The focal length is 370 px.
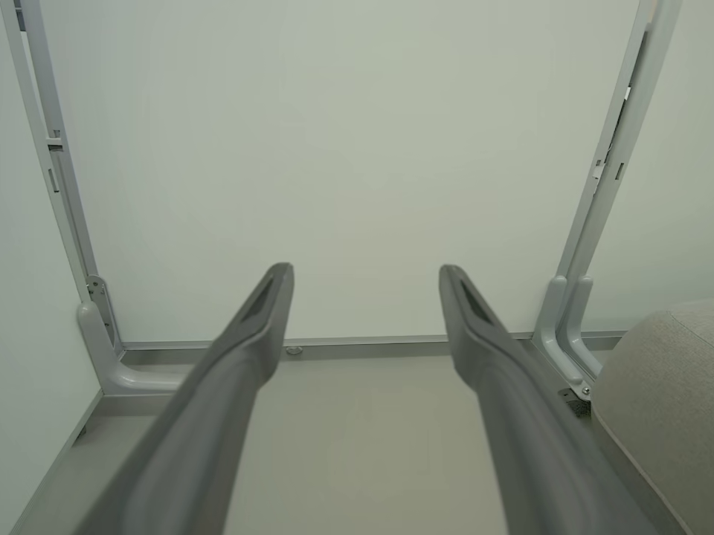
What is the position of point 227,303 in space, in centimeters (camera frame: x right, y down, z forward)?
(-25.3, 7.0, 71.4)

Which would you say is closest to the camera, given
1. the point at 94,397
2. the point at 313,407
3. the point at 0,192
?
the point at 0,192

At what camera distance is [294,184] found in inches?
24.57

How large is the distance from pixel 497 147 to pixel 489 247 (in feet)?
0.654

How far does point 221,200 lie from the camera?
61.8 cm

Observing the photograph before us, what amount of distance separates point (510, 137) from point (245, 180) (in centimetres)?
46.9

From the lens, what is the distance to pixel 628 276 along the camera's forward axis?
815 millimetres

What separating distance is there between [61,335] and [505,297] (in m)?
0.805

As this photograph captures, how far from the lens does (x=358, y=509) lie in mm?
556

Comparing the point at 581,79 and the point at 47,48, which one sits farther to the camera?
the point at 581,79

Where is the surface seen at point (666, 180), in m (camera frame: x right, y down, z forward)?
(0.625, -0.175, 0.714)

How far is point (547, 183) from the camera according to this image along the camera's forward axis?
691 millimetres

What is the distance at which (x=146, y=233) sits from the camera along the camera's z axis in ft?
2.053

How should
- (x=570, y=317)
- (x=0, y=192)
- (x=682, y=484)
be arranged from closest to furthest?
(x=0, y=192)
(x=682, y=484)
(x=570, y=317)

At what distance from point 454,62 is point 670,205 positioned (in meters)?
0.564

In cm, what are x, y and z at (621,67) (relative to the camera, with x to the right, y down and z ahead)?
(45.9, -34.8, 60.6)

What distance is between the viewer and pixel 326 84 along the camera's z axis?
55.8cm

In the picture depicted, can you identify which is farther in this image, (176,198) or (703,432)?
(176,198)

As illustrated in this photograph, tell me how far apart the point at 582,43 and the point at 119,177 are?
0.790 metres

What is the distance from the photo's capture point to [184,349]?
0.760 meters

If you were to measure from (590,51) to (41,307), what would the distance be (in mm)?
916

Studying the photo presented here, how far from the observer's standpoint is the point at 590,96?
24.52 inches
